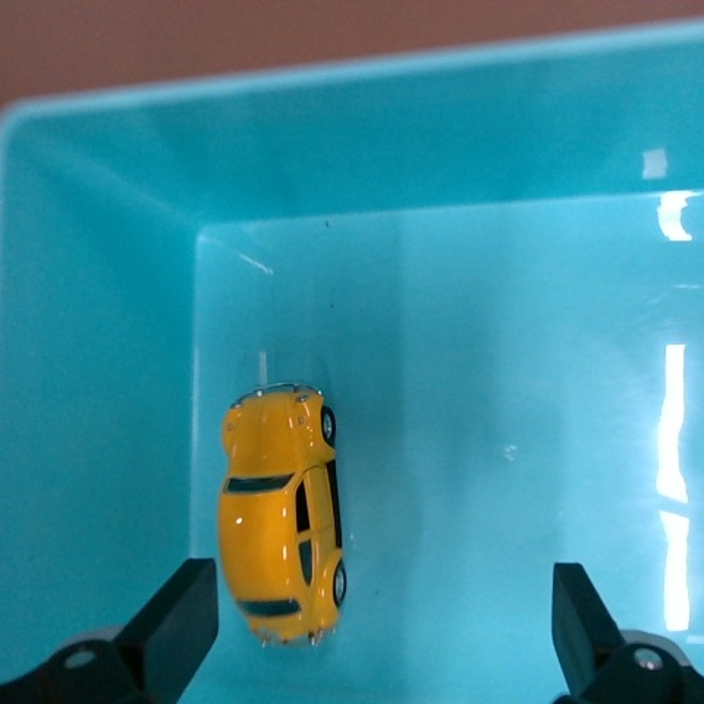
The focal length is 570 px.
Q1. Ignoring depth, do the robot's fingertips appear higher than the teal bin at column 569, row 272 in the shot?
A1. no

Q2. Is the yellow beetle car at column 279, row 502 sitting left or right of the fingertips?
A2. left

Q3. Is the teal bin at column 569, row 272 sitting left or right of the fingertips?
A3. right

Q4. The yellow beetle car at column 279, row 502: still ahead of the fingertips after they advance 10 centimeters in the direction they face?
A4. no

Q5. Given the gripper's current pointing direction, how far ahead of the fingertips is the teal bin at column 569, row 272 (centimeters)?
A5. 8.2

